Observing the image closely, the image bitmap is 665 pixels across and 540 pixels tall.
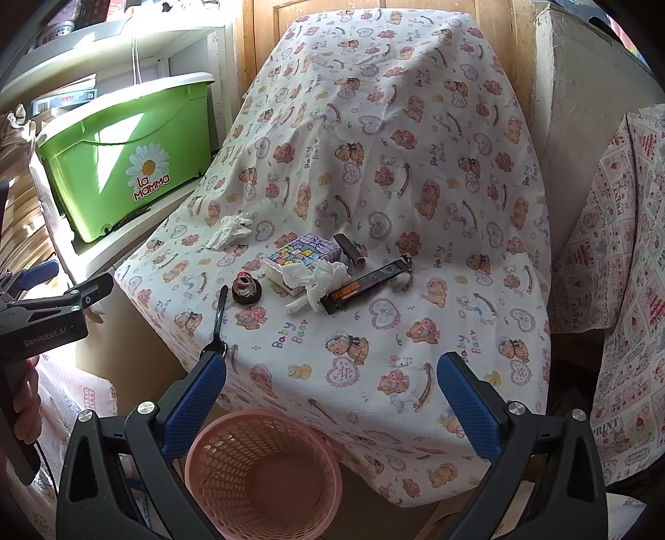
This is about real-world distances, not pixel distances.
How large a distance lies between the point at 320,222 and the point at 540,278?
1.067ft

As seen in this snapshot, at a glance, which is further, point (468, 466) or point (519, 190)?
point (519, 190)

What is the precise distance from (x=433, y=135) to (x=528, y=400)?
31.6cm

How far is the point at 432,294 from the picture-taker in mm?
258

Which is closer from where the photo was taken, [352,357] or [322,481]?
[352,357]

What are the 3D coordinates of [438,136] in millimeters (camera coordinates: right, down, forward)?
(137, -184, 271)

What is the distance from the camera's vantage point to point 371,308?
0.247 meters

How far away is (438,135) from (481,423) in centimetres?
32.4

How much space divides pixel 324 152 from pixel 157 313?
288 millimetres

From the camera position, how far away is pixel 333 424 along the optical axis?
0.198 metres

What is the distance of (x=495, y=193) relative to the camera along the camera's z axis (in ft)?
0.953

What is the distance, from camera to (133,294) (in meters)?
0.279

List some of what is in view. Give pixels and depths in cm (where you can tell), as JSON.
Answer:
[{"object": "pink mesh bin", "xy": [263, 472]}, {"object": "colourful tissue pack", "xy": [301, 259], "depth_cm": 26.3}, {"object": "dark snack wrapper", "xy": [366, 283], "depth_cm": 25.8}, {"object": "bear-print cloth", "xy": [374, 332], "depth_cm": 22.6}, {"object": "crumpled white tissue", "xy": [230, 231], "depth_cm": 33.9}, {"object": "black plastic spoon", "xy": [217, 320], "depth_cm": 23.6}]

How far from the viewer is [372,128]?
26.7 centimetres

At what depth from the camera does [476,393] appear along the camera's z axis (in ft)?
0.241

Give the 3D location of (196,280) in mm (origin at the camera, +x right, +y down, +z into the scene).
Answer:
(-170, 0, 288)

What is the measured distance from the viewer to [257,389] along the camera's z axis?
0.226 m

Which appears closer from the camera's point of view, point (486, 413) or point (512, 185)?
point (486, 413)
